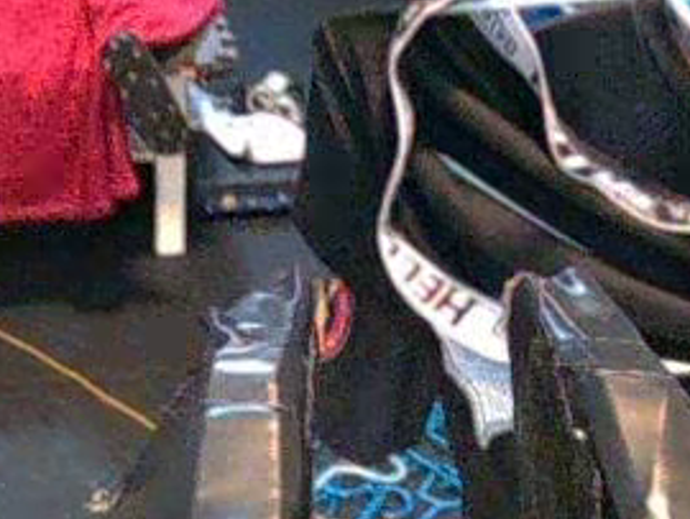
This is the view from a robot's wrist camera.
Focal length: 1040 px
- The point at (489,8) is how far from the camera, in m?
- 0.451 m
- Estimate how far from the lens the point at (430,172) is. I need it in m.
- 0.469 m
- What depth would a depth sensor at the camera report for the point at (548,371), in m?
- 0.089 m
- Check whether the point at (261,487) lies at a greater depth than the point at (453,320). Write 1 for yes and 0 for no.
- 0
- What's the depth of the point at (484,182) in this frame, in m?
- 0.468 m
- How far from the camera would you say the point at (415,369) is, in m?
- 0.560 m
- Measure how far the point at (484,182) and the point at (261,487) are from each other. I need it in m.
- 0.404 m
- Measure the straight-line distance from the point at (548,371) to the point at (415,369). I need it in m.
- 0.474 m
